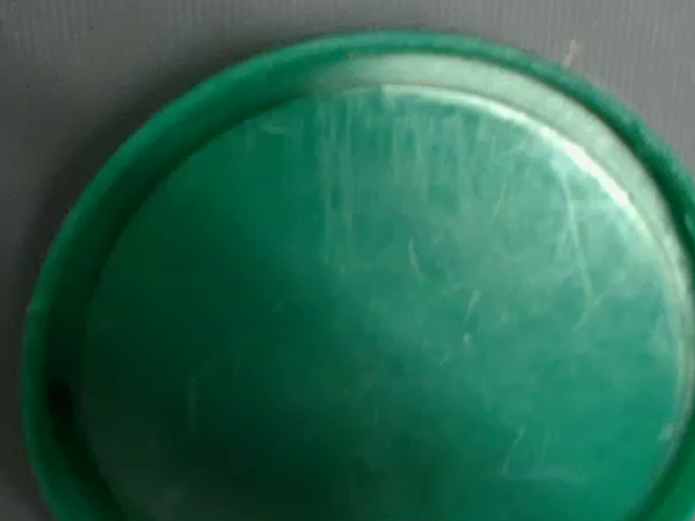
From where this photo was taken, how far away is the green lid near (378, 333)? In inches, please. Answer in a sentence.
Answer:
The camera sees the green lid near (378, 333) at a depth of 5.4 inches.
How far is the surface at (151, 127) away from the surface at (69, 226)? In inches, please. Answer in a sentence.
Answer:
The 3D distance between the surface at (151, 127) and the surface at (69, 226) comes to 0.6 inches.
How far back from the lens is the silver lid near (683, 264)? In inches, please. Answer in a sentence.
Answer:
I can't tell, because I don't see any silver lid.
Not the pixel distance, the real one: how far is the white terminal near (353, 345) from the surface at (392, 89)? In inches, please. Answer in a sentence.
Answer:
I can't spot any white terminal.
